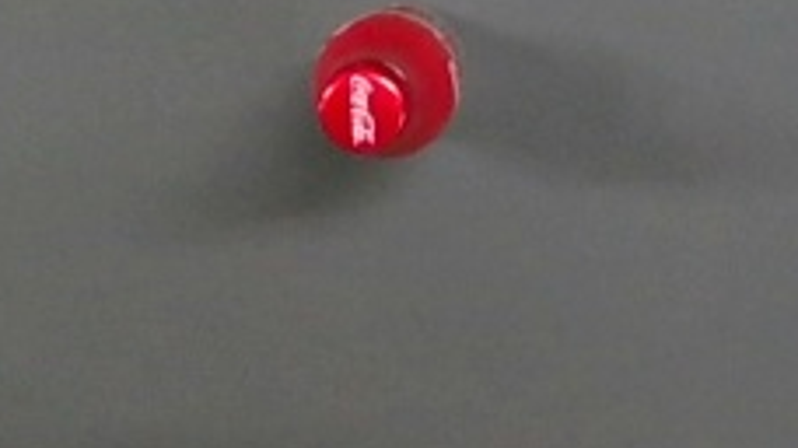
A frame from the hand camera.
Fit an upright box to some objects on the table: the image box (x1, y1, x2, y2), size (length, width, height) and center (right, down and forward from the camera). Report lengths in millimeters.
1. red bottle: [312, 7, 458, 158]; [43, 42, 184]; [0, -58, 502] mm

